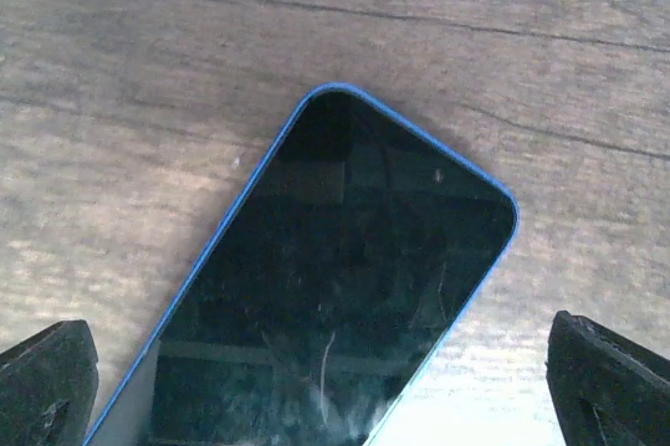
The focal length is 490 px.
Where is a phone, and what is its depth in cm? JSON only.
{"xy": [361, 237], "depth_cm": 13.6}
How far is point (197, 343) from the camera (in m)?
0.137
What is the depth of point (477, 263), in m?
0.139
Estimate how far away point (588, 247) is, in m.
0.151
